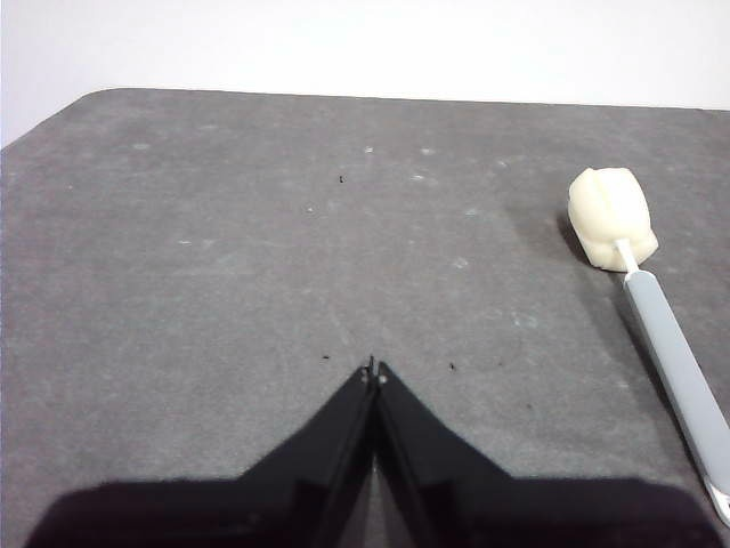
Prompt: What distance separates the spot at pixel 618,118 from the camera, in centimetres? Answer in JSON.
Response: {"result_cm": 68.6}

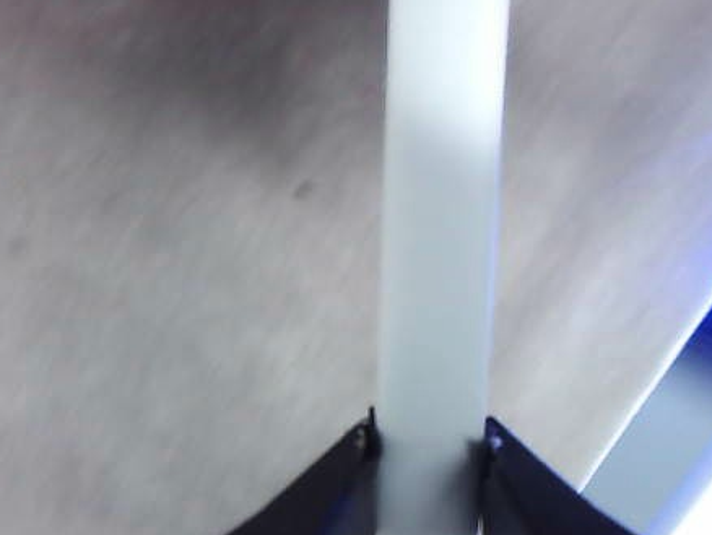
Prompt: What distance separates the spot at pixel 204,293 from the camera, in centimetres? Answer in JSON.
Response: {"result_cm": 30.3}

